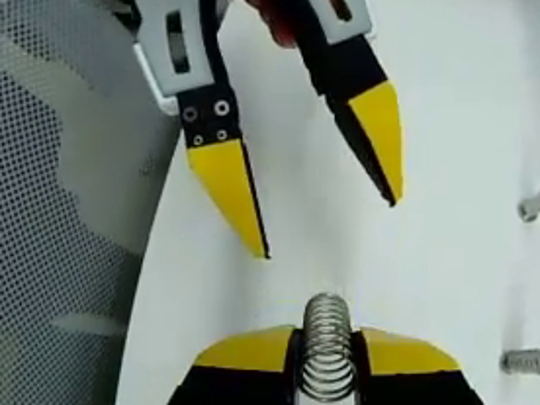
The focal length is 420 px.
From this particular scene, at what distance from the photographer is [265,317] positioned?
9.85 inches

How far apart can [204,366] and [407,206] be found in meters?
0.209

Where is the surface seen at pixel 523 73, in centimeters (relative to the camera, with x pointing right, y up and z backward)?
(21.7, 10.8, -29.6)

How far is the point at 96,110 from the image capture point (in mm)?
249

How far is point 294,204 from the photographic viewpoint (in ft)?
0.901

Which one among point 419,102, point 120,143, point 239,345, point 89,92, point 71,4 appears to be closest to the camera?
point 239,345

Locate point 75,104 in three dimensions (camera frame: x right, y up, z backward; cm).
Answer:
(-12.3, 5.7, -23.5)

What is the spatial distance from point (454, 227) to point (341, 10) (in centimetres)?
17.0

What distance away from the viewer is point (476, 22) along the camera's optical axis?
32.0cm

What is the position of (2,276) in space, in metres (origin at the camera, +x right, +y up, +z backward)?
(-0.155, -0.047, -0.203)

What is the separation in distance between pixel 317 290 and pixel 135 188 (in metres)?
0.144

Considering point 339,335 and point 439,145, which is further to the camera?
point 439,145

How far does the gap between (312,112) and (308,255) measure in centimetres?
10.6

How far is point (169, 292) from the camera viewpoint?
0.857 ft

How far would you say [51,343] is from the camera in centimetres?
23.1

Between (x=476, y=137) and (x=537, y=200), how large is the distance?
0.071 metres

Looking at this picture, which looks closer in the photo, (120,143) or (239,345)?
(239,345)

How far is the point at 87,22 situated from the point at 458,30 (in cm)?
30.2

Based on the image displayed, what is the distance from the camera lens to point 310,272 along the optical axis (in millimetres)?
257

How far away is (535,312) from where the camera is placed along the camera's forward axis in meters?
0.231

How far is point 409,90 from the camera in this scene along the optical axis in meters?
0.298

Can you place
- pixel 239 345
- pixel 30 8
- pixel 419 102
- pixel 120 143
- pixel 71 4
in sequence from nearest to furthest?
pixel 239 345 → pixel 30 8 → pixel 71 4 → pixel 120 143 → pixel 419 102

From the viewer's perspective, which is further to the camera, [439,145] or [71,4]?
[439,145]
